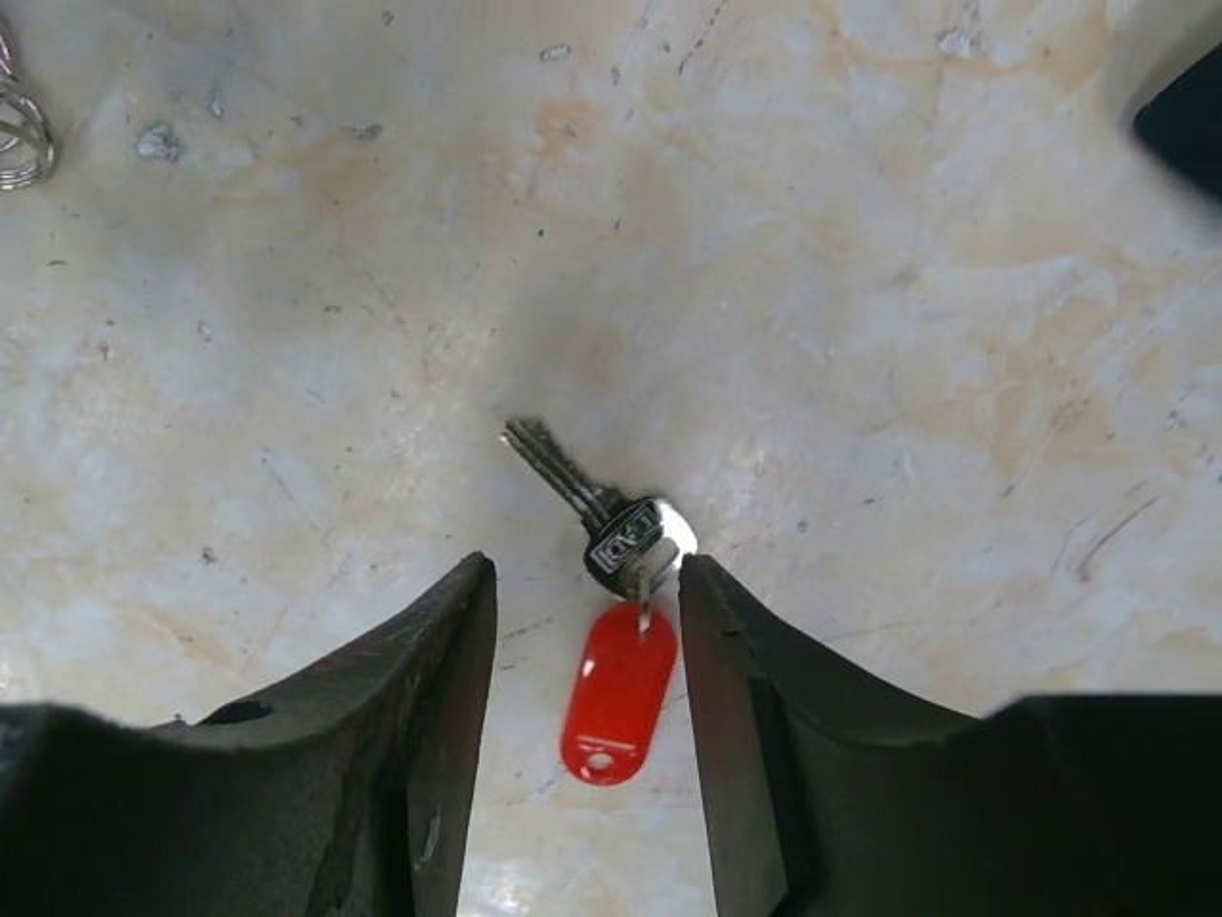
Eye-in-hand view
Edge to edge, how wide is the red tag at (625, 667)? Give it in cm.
2.1 cm.
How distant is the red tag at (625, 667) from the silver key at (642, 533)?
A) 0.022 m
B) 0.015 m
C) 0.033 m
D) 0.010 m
C
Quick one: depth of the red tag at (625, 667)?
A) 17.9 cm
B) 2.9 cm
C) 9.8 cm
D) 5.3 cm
A
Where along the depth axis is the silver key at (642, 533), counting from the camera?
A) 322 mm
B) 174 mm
B
